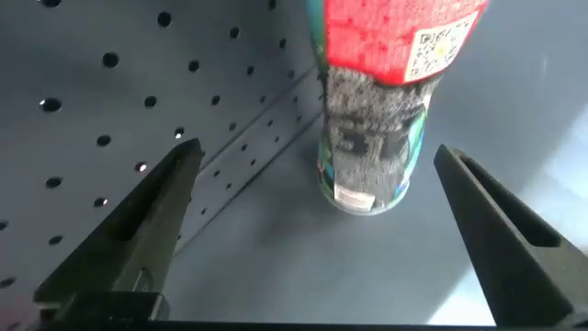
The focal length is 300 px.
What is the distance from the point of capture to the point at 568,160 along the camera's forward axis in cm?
21.5

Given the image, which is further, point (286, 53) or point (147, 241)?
point (286, 53)

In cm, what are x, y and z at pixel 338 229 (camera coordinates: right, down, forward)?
(3.1, 4.3, 21.7)

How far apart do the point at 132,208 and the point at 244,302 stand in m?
0.14

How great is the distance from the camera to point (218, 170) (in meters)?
0.20

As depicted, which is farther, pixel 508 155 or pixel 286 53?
pixel 508 155

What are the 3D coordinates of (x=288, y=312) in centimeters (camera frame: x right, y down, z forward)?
(-0.5, 9.4, 19.9)

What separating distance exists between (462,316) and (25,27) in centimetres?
23.9

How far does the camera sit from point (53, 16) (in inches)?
3.46

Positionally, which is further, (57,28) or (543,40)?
(543,40)

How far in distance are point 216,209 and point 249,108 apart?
83 mm

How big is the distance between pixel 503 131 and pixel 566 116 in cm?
4.9

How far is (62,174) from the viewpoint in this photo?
0.12 meters

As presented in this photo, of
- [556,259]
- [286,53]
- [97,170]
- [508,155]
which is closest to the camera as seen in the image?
[556,259]

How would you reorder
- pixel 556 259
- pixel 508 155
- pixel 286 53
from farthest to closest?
1. pixel 508 155
2. pixel 286 53
3. pixel 556 259

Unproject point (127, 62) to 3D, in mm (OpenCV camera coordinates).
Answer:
(-64, -41, 112)

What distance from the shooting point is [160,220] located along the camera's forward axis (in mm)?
91

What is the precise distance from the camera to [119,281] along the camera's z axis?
0.07 metres

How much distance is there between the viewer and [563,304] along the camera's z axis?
0.07 m

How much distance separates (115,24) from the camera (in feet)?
0.33

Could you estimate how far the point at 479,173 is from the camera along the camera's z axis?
10.5 cm

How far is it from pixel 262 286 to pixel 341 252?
0.06m

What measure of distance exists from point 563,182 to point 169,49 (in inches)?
10.25
